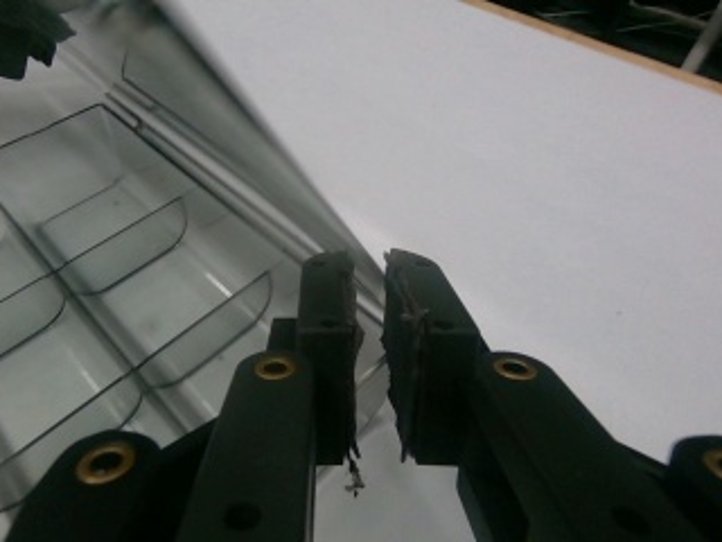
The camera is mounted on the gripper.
Is the tray seen at (10, 294) nearer the camera than the point at (429, 396) is?
A) No
B) Yes
Answer:
A
I'm wondering how far the tray seen at (10, 294) is from the point at (429, 396).
A) 201 mm
B) 412 mm
Answer:
A
Which object, the point at (197, 152) or the point at (68, 238), has more distance to the camera?
A) the point at (197, 152)
B) the point at (68, 238)
Answer:
A
What's the depth to the point at (305, 211)?
A) 116 mm
B) 244 mm
Answer:
B
Depth estimate for the point at (192, 95), please.
A) 63 mm
B) 139 mm
C) 305 mm
Answer:
C
depth check: the point at (247, 50) vs the point at (544, 272), which is farther
A) the point at (544, 272)
B) the point at (247, 50)
Answer:
B
